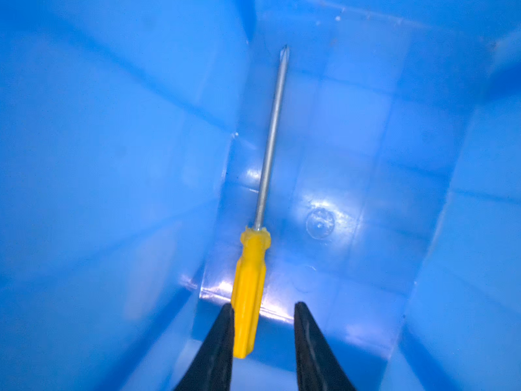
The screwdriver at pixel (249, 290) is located 3.3 cm from the end effector's fingertips.
